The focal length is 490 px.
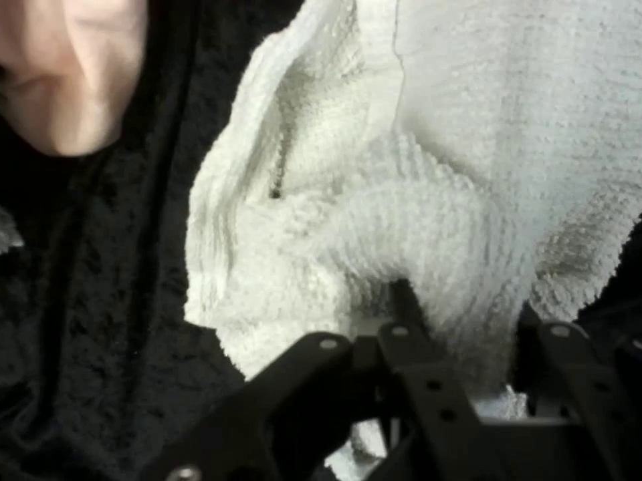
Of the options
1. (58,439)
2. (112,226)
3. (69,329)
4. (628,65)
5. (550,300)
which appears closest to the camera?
(628,65)

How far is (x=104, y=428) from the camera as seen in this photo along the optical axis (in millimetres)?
279

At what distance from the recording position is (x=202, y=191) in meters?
0.161

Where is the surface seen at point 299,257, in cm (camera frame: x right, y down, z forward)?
(-0.6, 0.5, 14.4)

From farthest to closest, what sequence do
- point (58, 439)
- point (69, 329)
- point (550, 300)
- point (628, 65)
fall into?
point (58, 439) > point (69, 329) > point (550, 300) > point (628, 65)

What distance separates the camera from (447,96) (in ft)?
0.433

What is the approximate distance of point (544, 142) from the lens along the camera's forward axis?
12.6 cm

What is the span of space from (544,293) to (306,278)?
0.072 meters

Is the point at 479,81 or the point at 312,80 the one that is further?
the point at 312,80

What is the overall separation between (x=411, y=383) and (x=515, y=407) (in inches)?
2.31

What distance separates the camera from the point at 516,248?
128mm

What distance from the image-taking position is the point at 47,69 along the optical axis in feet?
0.625

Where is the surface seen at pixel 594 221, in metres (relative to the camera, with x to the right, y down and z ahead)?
(0.079, -0.005, 0.135)

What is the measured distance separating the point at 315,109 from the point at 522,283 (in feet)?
0.272

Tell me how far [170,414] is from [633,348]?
0.740 ft

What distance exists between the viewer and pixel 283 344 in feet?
0.487

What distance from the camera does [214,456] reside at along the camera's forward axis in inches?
3.38

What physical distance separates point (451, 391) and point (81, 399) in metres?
0.246

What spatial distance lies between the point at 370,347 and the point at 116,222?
0.159 m

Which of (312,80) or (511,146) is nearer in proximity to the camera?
(511,146)

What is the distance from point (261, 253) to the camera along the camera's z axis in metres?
0.154

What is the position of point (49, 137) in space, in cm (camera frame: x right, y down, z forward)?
(-11.2, -4.3, 21.5)

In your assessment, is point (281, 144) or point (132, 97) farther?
point (132, 97)
